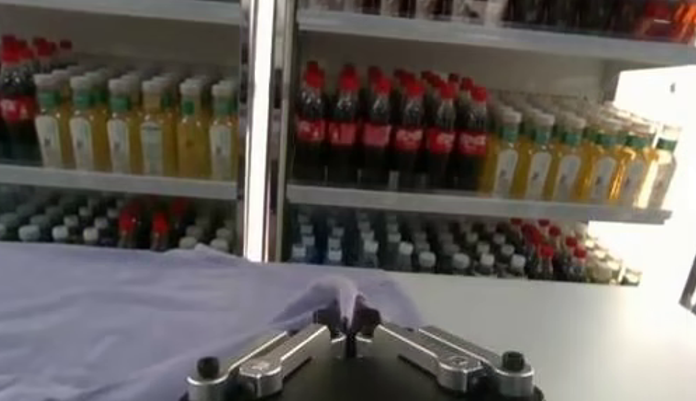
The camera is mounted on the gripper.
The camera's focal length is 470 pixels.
Query: What's the distance to the surface at 500,154 from the camera position? In centimeters, please.
Result: 102.3 cm.
Query: Which object, the surface at 156,42 or the surface at 651,195, has more distance to the camera?
Result: The surface at 156,42.
Query: Can you tell how far the surface at 7,247 is from the camera? In centimeters, please.
Result: 46.6 cm.
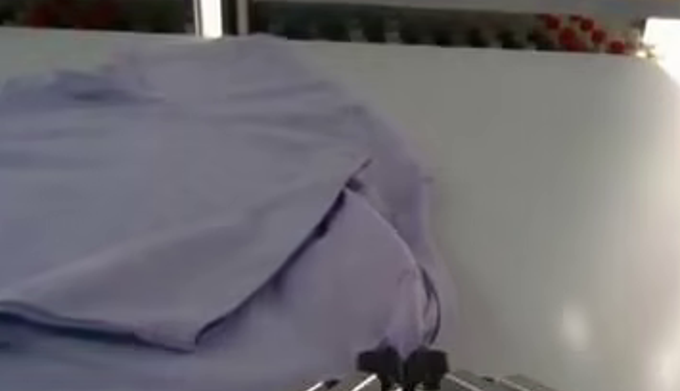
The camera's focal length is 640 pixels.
Query: What's the distance to the surface at 181,173 from the camera position? In centimeters, please.
Result: 36.5 cm.
Query: Which object, the surface at 422,230 or the surface at 617,91, has more distance to the camera?
Result: The surface at 617,91.
Query: Can you tell how far the surface at 625,342 is from the camera? In centimeters, please.
Result: 27.7 cm.
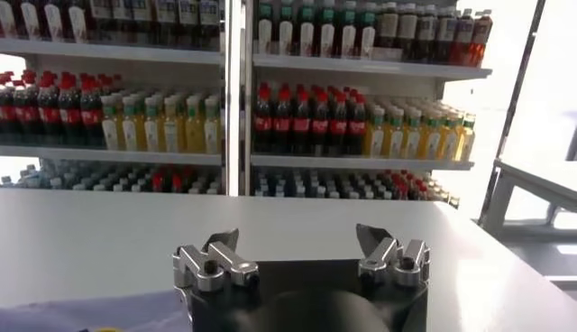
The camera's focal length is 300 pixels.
Query: What's the distance to the surface at 457,133 from the camera position? In centimeters, please.
Result: 114.0 cm.
Query: Which object, the surface at 182,227 or the surface at 42,40, has more distance to the camera?
Result: The surface at 42,40.
Query: Can you tell how far the surface at 430,295 is from the camera? In centimeters, please.
Result: 36.8 cm.
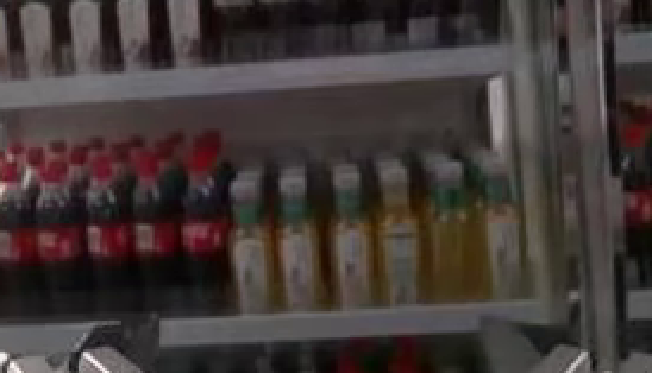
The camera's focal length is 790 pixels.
Query: What's the distance to the surface at 124,41 from the camera position? In centimeters, please.
Result: 112.8 cm.
Query: Which object, the surface at 517,167 or the surface at 86,115, has more distance to the camera?
Result: The surface at 86,115.
Query: Can you tell how far the surface at 560,122 is from the camera? In centimeters, please.
Result: 102.7 cm.
